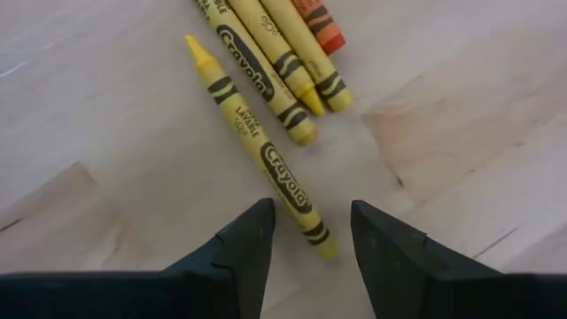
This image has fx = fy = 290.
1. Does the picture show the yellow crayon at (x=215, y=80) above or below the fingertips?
The yellow crayon at (x=215, y=80) appears above the fingertips in the picture.
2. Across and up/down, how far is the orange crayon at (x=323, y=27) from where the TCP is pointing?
0.1 inches right and 2.6 inches up, roughly.
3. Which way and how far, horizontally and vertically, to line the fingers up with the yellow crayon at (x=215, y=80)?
1.3 inches left and 1.9 inches up, roughly.
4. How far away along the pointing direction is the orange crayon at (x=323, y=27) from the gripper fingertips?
I'd say 0.3 inches.
